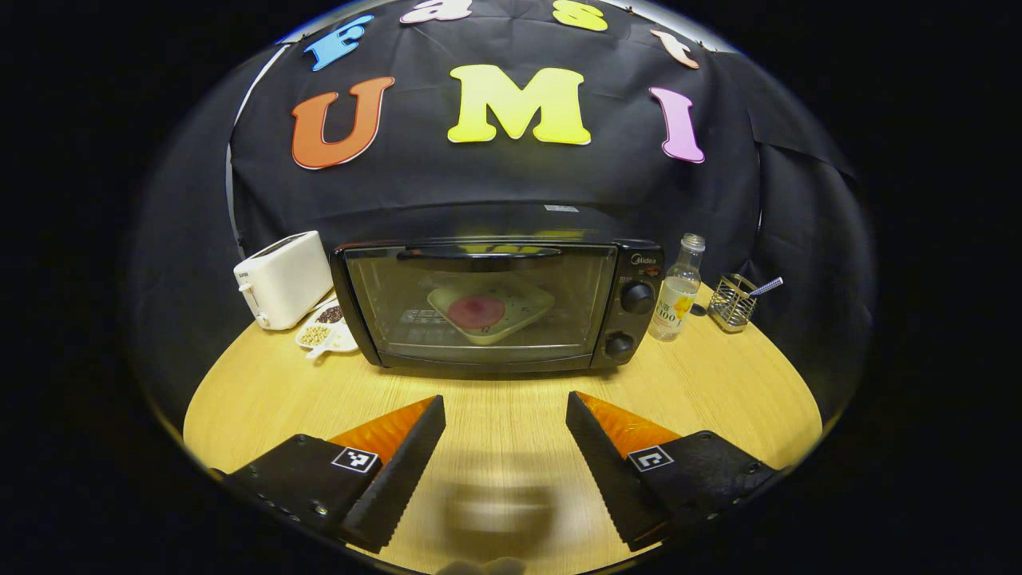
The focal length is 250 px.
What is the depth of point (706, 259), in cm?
65.8
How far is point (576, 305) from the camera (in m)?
0.25
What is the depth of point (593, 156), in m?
0.51
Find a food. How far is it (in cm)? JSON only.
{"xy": [473, 312], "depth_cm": 25.4}
